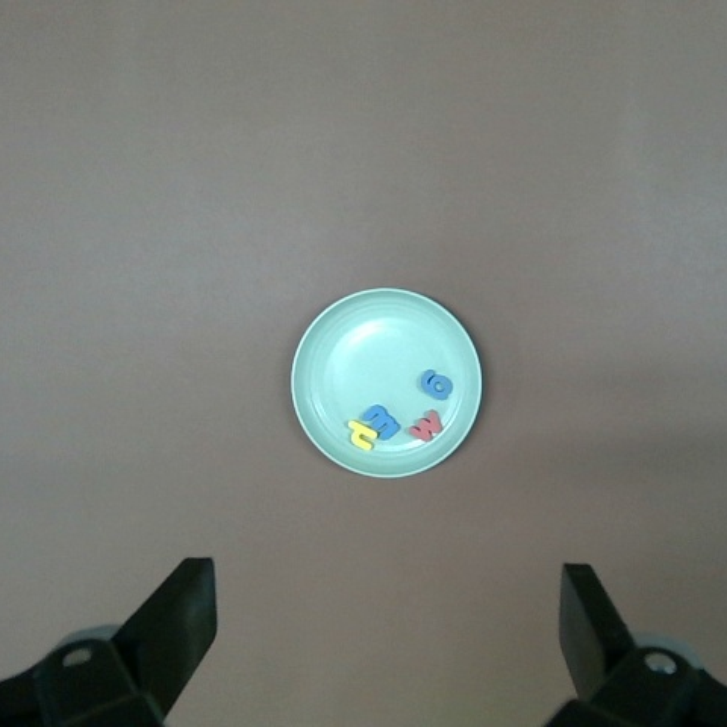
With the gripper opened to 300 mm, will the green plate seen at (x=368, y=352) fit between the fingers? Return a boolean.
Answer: True
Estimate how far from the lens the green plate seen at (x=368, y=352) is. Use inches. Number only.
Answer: 24.9
